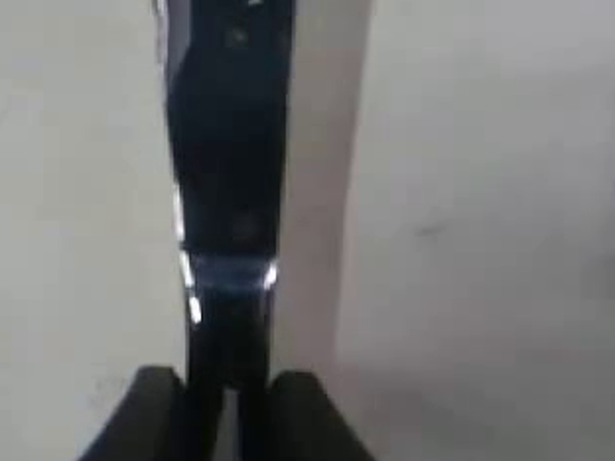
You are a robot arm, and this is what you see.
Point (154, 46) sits 0.134 m from the camera.
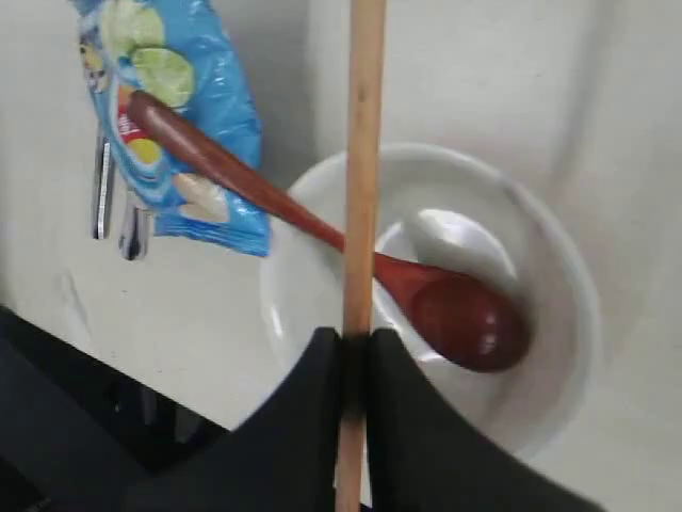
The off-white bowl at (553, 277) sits 0.214 m from the camera.
